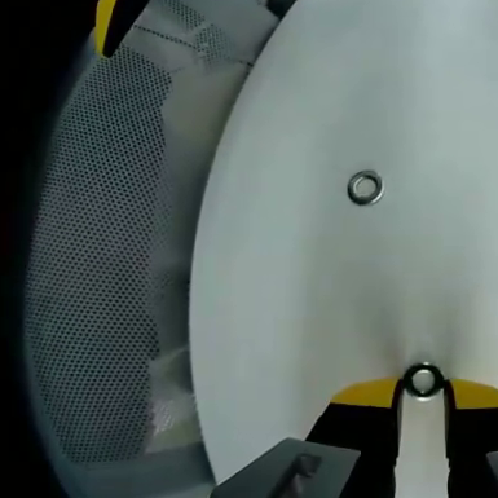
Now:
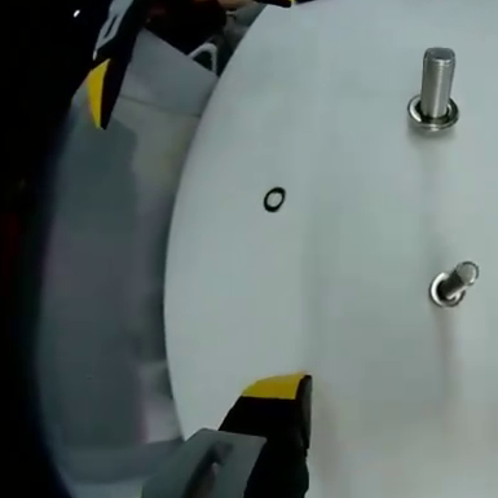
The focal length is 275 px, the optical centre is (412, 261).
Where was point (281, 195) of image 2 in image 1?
[374, 185]
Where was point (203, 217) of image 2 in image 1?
[254, 195]
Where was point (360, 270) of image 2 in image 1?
[479, 305]
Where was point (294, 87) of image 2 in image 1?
[387, 46]
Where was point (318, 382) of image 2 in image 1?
[406, 429]
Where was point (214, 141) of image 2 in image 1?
[273, 96]
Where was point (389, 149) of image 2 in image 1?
out of view
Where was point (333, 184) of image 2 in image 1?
[449, 183]
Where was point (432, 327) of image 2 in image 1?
out of view
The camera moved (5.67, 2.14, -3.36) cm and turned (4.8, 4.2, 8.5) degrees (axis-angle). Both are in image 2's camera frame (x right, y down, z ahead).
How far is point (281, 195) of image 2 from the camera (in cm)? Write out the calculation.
Match in image 1: (374, 185)
Lens distortion: too large to triangulate
Estimated depth ≈ 17.1 cm
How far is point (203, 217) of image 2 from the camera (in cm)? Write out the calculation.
Match in image 1: (254, 195)
Lens distortion: too large to triangulate
Estimated depth ≈ 16.8 cm
